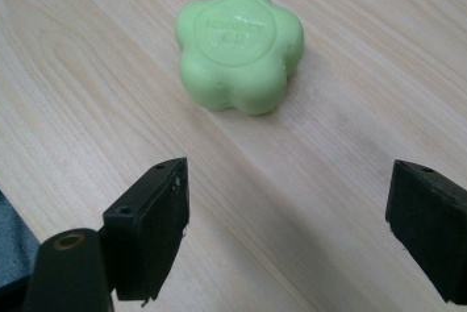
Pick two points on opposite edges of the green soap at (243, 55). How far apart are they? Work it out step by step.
Real size ≈ 5.7 cm
Edge pixels: (182, 55), (301, 55)
Size in pixels = 301 - 182 = 119 px
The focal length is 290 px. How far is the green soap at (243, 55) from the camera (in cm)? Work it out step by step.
Depth = focal length · real size / size in pixels = 290 · 5.7 / 119 = 13.9 cm
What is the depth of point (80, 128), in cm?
16.0
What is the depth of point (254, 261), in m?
0.145
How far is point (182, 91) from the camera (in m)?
0.165
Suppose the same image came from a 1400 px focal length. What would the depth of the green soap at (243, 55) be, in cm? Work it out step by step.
Depth = focal length · real size / size in pixels = 1400 · 5.7 / 119 = 67.1 cm
